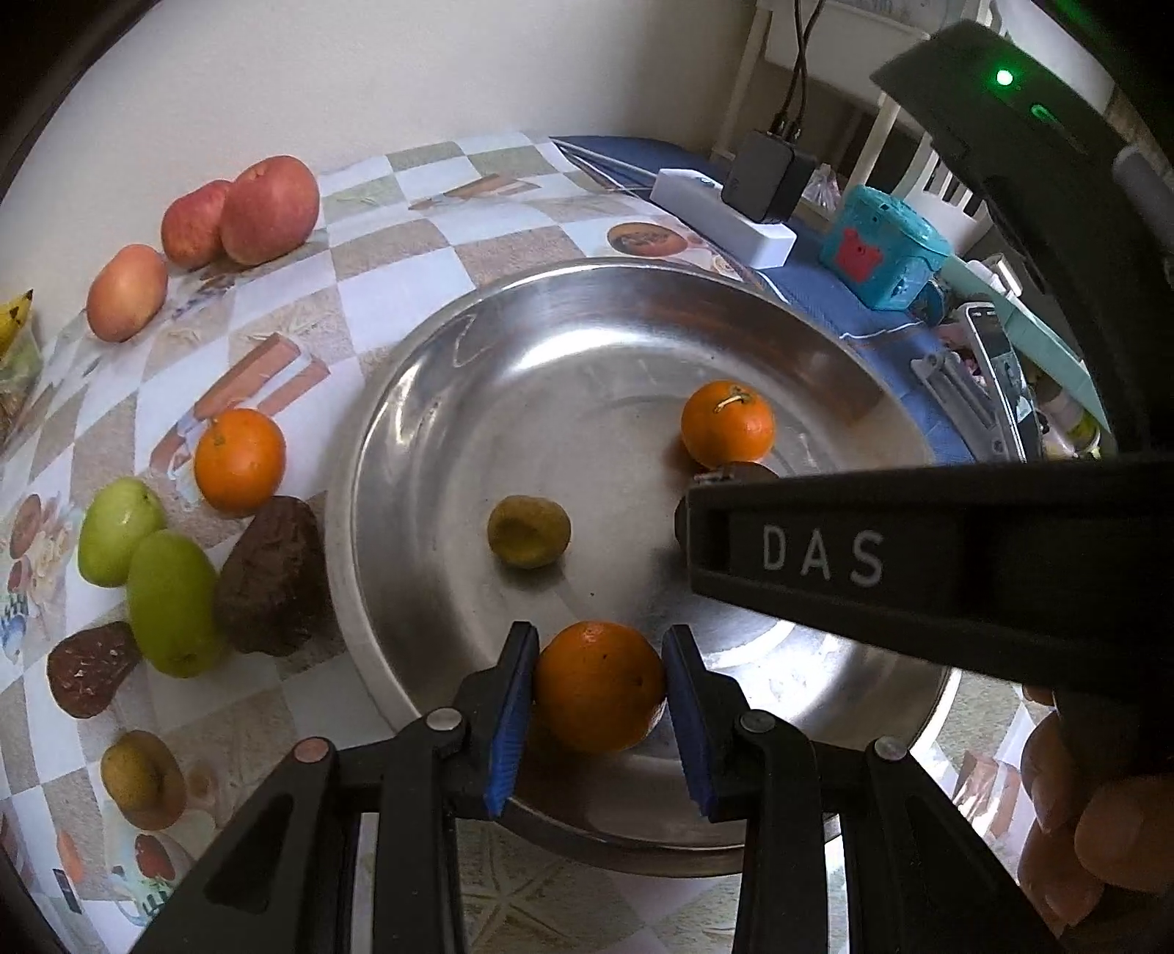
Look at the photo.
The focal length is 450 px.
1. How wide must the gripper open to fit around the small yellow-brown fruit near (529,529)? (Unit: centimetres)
2.5
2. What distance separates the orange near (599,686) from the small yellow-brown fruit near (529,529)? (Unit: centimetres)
5.1
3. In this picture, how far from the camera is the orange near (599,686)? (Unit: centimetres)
9.9
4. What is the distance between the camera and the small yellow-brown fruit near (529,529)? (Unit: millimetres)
129
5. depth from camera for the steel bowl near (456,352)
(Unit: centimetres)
15.6
